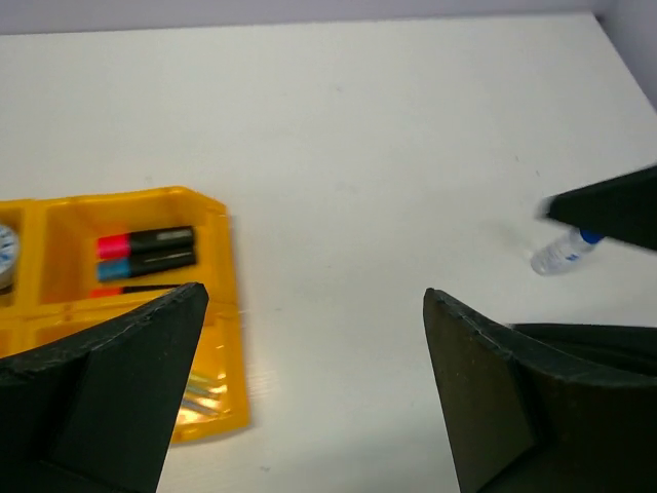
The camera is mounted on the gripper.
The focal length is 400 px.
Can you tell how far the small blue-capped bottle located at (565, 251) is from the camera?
46.2 cm

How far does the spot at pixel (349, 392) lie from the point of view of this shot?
42.9 cm

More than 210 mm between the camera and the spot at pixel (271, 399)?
yes

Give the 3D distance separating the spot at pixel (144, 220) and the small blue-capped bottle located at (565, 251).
47.7 cm

